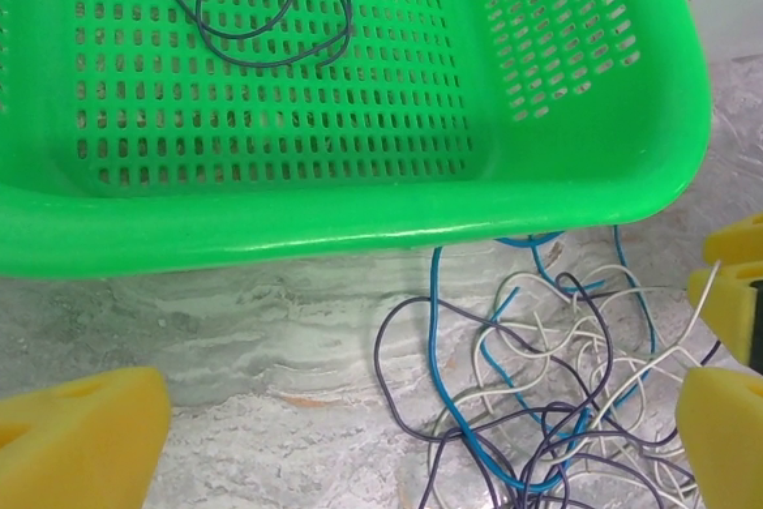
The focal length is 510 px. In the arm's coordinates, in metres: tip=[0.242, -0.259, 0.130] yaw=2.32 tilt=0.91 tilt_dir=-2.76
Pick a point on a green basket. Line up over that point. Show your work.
Green basket: at (517, 89)
Where the gripper would land: (294, 403)
Gap right in the picture ~ 0.092 m
Gap up in the picture ~ 0.146 m
Picture right, in the arm's axes = (cos(yaw), sin(yaw)) = (cos(2.32), sin(2.32)) = (-0.681, 0.732)
Picture up, in the arm's axes = (-sin(yaw), cos(yaw)) = (-0.732, -0.681)
Move = gap right * picture right + gap up * picture up = 0.092 * (-0.681, 0.732) + 0.146 * (-0.732, -0.681) = (-0.170, -0.032) m
Goal = tip + move = (0.242, -0.259) + (-0.170, -0.032) = (0.072, -0.291) m
Length of the move = sqrt((-0.170)**2 + (-0.032)**2) = 0.173 m
Lined up already (within 0.02 m)? 0.173 >= 0.02, so no
